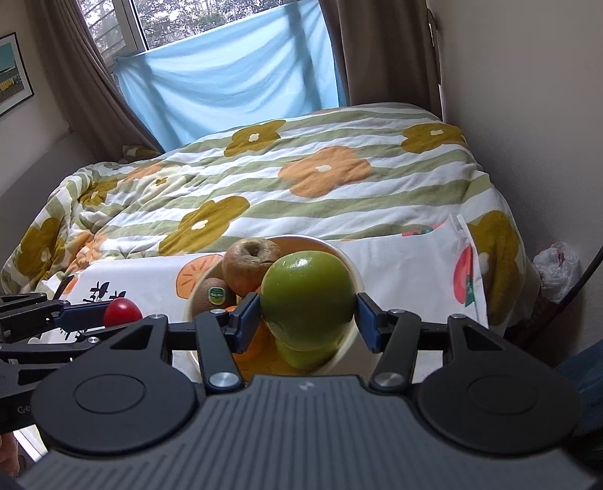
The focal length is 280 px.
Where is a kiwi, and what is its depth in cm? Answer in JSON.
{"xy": [212, 295], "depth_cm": 28.9}
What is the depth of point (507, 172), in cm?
76.0
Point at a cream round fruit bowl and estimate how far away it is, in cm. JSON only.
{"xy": [358, 358], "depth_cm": 24.6}
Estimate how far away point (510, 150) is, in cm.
70.6
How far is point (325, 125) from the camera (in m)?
1.07
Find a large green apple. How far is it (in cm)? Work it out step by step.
Position in the image: (306, 293)
Opposite edges: (260, 300), (354, 300)
Apparent size = 354 - 260 = 94 px
Real size: about 4.4 cm
Depth = focal length * real size / apparent size = 280 * 4.4 / 94 = 13.1 cm
